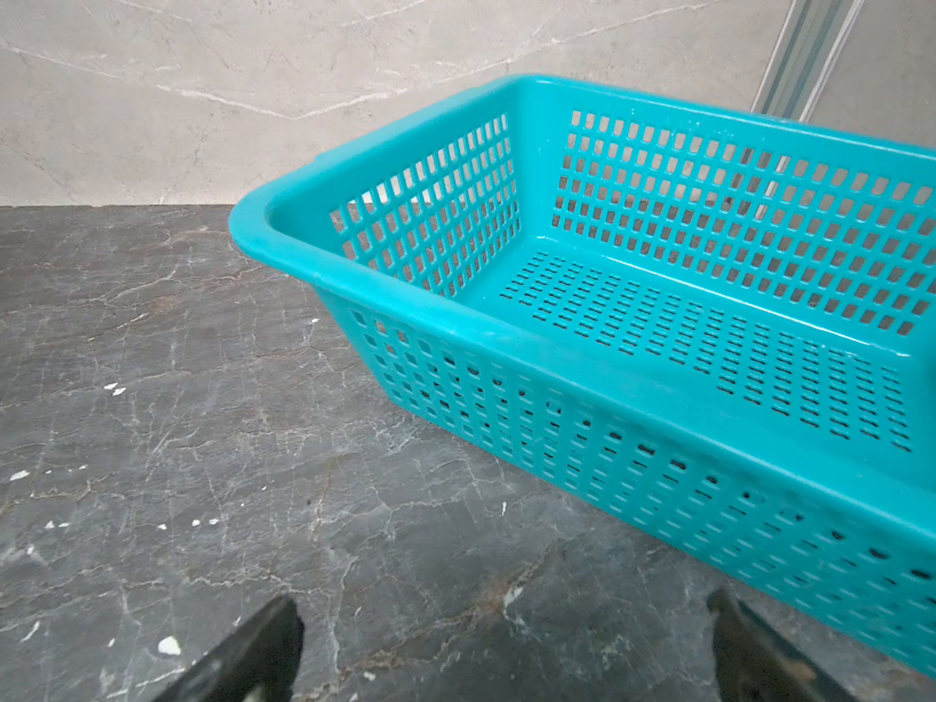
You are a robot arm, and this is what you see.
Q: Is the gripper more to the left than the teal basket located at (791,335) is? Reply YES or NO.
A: YES
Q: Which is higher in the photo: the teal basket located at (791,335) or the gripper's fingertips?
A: the teal basket located at (791,335)
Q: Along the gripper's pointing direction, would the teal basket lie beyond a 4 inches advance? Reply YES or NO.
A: YES
